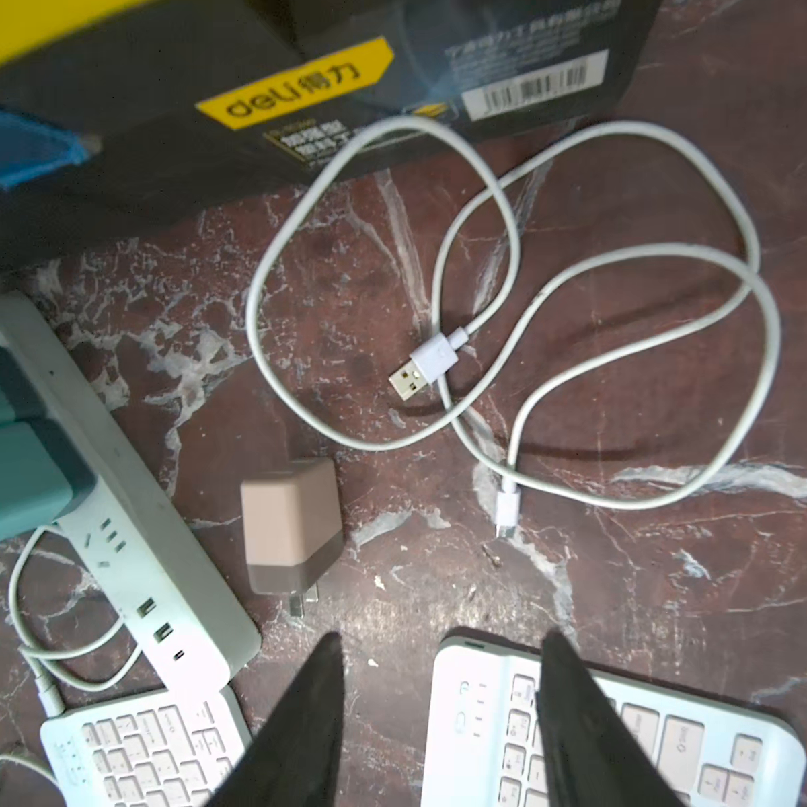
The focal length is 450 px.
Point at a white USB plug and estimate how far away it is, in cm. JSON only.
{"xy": [430, 362], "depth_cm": 18.5}
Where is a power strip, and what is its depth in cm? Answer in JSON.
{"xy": [161, 581], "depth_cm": 21.9}
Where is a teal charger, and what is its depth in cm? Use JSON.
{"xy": [17, 477], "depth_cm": 19.2}
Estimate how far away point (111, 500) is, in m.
0.22
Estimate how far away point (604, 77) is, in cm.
14.0
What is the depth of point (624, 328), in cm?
17.8
